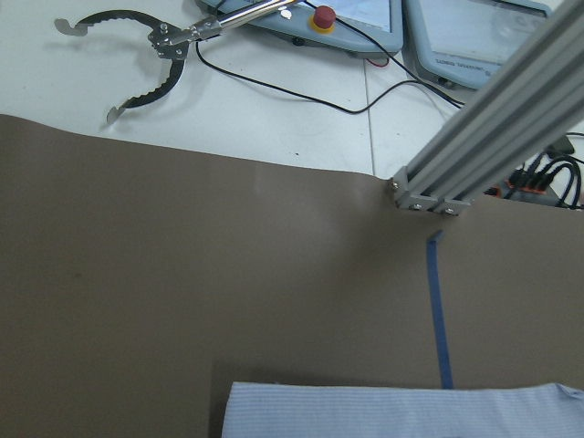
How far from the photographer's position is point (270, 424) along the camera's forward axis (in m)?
0.281

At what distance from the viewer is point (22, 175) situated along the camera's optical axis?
30.8cm

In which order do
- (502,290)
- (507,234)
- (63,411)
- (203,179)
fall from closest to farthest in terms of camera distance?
(63,411)
(203,179)
(502,290)
(507,234)

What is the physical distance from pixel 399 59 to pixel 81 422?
1.984 feet

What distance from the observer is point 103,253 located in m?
0.301

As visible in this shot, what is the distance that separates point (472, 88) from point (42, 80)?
56.5cm

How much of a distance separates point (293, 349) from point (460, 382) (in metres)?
0.136

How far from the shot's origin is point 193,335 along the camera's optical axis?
0.293 m

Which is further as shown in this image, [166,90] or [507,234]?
[166,90]

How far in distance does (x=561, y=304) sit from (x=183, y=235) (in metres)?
0.344

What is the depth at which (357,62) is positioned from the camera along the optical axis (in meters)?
0.617

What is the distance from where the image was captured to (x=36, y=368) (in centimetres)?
26.0

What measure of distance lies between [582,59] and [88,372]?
343 millimetres

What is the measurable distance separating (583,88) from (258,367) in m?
0.269

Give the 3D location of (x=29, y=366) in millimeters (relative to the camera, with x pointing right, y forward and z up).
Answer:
(-161, 259, -89)

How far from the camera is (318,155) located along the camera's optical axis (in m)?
0.523

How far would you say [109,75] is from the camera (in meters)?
0.492

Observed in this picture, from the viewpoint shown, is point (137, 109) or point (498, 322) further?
point (137, 109)

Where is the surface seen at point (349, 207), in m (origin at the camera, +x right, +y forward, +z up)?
(0.050, 0.372, 0.012)

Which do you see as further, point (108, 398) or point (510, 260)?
point (510, 260)

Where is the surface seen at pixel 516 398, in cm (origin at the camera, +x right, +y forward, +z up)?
(17.7, 33.4, -14.0)

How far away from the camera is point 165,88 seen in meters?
0.479

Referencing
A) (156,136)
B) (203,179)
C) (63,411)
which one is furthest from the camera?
(156,136)
